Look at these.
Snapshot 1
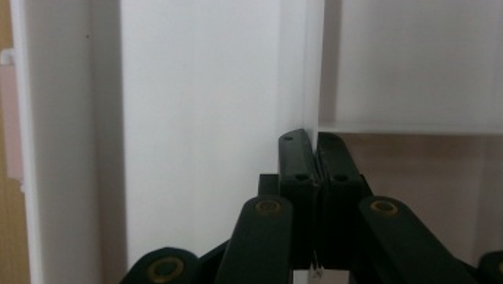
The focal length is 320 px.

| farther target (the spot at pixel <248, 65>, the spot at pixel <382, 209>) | The spot at pixel <248, 65>. |
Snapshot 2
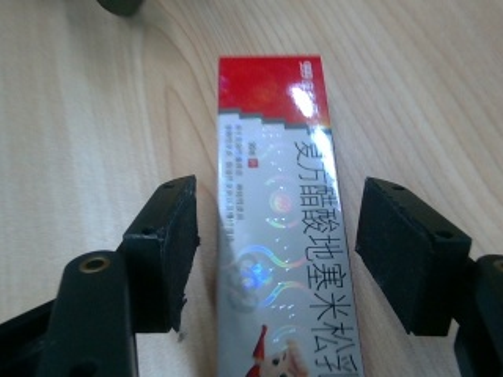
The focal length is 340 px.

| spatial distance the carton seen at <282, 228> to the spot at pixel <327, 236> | 1.4cm. |
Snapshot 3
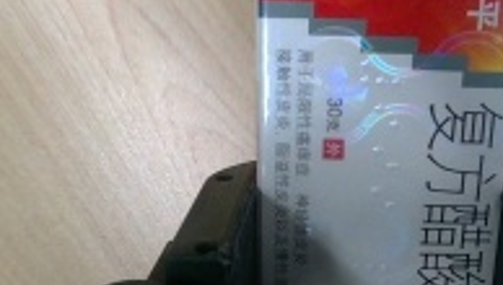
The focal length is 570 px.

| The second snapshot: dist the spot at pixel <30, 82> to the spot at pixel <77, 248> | 8.3cm. |
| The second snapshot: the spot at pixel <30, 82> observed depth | 15.2cm. |
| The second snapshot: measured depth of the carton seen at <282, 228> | 10.5cm. |
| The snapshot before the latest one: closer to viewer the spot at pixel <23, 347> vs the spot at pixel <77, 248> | The spot at pixel <23, 347>. |
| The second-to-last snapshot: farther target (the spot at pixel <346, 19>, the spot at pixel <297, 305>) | The spot at pixel <346, 19>. |
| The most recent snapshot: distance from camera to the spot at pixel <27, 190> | 18.0cm. |
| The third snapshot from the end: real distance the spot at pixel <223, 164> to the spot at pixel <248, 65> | 6.1cm. |
